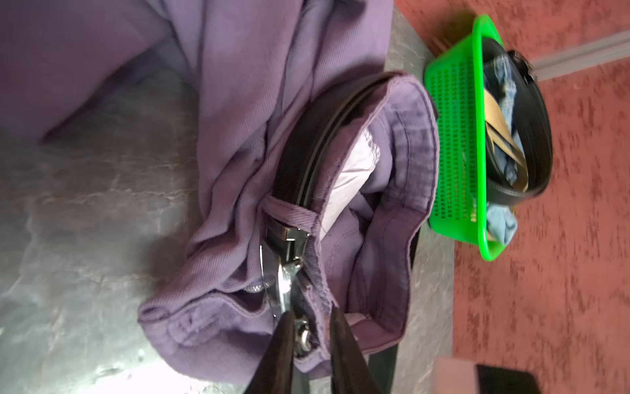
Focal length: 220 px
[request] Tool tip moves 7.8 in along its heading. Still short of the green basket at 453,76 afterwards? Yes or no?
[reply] yes
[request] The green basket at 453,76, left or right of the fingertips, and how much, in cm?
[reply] 23.9 cm to the right
